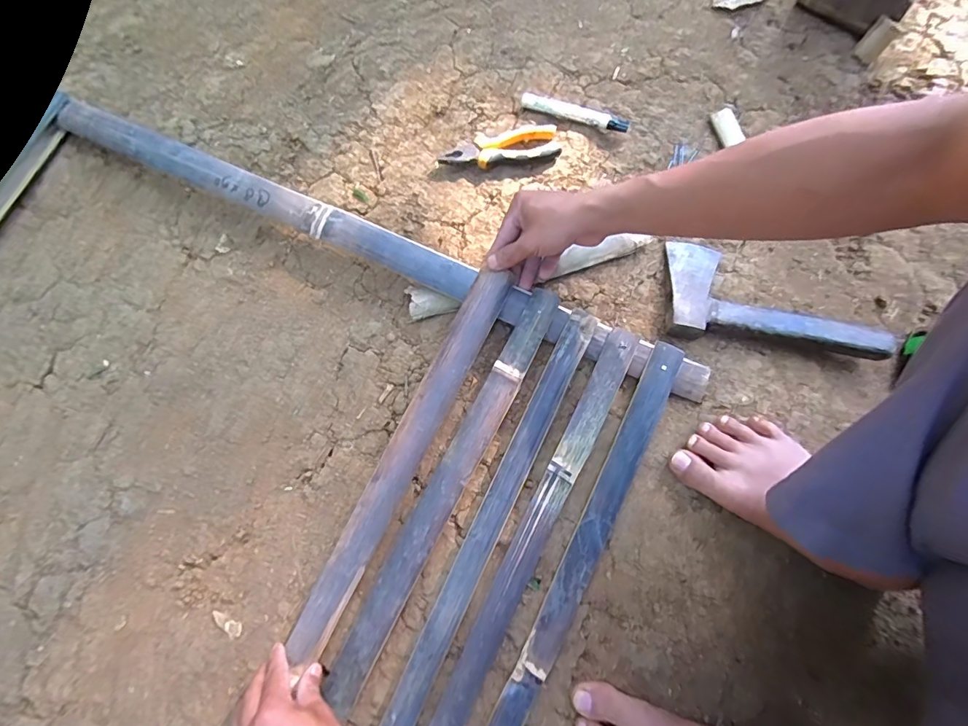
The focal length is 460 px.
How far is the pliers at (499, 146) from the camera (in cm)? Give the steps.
Edges: (437, 158), (555, 137)
Physical span parallel to the image plane ≈ 15.5 cm
Span in the image = √((555 − 437)² + (158 − 137)²) = 120 px
Distance from the camera = focal length × physical span ÷ span in the image = 460 × 15.5 ÷ 120 = 59.4 cm
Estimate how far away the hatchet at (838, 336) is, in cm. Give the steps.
Edges: (670, 313), (900, 339)
Physical span parallel to the image plane ≈ 27.2 cm
Span in the image = √((900 − 670)² + (339 − 313)²) = 231 px
Distance from the camera = focal length × physical span ÷ span in the image = 460 × 27.2 ÷ 231 = 54.2 cm
